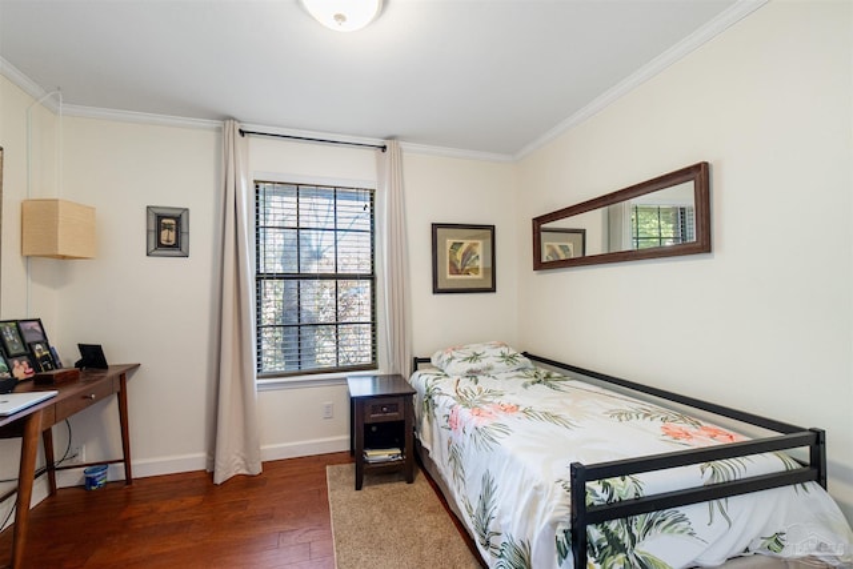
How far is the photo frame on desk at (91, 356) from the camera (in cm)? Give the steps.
Endpoints: (74, 363), (108, 363)
Physical span ≈ 22.0 cm
Span in the image = 108 − 74 = 34 px
Focal length ≈ 360 px
Depth = focal length × physical span ÷ span in the image = 360 × 22.0 ÷ 34 = 232.9 cm
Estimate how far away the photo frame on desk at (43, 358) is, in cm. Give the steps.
Endpoints: (39, 342), (49, 371)
Physical span ≈ 18.4 cm
Span in the image = √((49 − 39)² + (371 − 342)²) = 31 px
Depth = focal length × physical span ÷ span in the image = 360 × 18.4 ÷ 31 = 213.7 cm
